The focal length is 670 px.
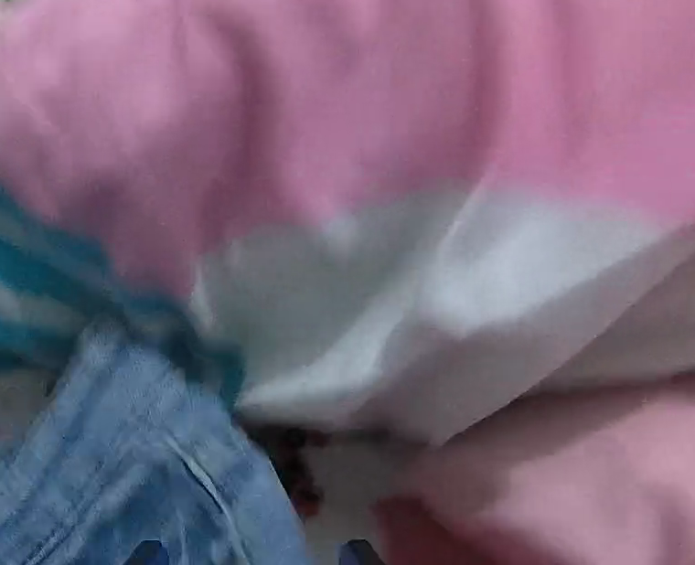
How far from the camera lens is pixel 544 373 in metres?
0.152

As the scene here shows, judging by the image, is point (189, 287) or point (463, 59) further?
point (189, 287)

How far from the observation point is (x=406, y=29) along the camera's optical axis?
152 mm

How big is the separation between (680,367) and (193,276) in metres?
0.125

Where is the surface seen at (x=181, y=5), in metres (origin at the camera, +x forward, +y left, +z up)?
(0.159, 0.039, 0.070)

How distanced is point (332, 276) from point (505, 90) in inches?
2.40

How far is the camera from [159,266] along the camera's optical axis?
7.08 inches

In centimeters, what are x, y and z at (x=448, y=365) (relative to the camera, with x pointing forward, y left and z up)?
(15.6, -2.3, -1.8)

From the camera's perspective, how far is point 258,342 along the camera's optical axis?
0.615ft

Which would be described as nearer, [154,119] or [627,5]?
[627,5]

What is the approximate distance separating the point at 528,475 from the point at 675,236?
75 mm

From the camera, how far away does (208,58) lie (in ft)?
0.526

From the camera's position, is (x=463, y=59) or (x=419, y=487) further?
(x=419, y=487)

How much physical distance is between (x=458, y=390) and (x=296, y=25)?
0.315 ft

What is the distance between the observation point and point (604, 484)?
0.159m

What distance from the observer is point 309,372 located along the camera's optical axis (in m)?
0.183

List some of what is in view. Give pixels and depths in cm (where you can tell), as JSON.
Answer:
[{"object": "jeans", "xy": [132, 461]}, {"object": "quilt", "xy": [444, 115], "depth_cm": 15.1}]

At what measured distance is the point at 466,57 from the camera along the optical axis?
147mm
